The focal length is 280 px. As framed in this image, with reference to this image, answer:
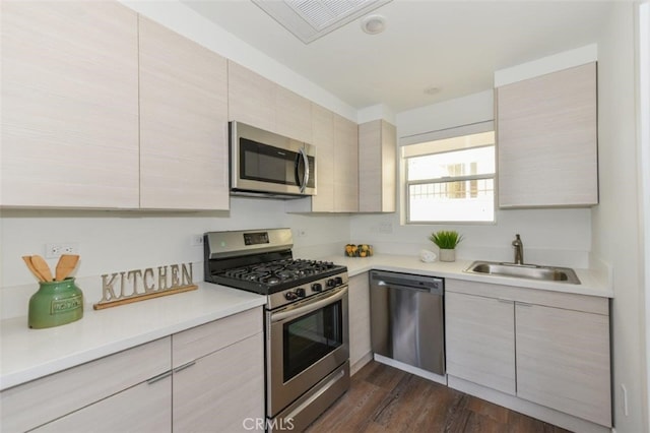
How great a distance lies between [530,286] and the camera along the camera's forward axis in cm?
180

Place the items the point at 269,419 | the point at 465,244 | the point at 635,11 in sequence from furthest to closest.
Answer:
the point at 465,244 > the point at 269,419 > the point at 635,11

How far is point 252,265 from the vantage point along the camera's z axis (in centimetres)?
211

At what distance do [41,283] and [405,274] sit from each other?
223 cm

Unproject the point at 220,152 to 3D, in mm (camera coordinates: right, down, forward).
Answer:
(-633, -386, 1674)

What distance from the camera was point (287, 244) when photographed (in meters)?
2.42

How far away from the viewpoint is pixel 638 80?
111 centimetres

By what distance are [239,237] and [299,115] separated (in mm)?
1079

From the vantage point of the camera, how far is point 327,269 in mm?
2002

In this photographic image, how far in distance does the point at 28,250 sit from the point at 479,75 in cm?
317

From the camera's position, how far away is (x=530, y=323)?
182 centimetres

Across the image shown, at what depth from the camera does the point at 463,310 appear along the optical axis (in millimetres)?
2082

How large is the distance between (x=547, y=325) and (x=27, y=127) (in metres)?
2.83

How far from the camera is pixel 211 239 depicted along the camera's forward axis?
188 centimetres

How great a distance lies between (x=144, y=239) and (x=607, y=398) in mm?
2877

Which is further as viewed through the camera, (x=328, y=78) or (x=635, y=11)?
(x=328, y=78)

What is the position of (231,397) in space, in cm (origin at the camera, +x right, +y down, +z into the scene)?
(-47, 91, 138)

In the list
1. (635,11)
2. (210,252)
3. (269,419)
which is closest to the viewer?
(635,11)

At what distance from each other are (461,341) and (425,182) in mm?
1627

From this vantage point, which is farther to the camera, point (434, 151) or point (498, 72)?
point (434, 151)

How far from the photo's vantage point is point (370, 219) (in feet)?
11.0

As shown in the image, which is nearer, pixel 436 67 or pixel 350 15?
pixel 350 15

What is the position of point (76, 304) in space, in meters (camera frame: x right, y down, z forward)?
(-1.08, 0.38, 1.20)
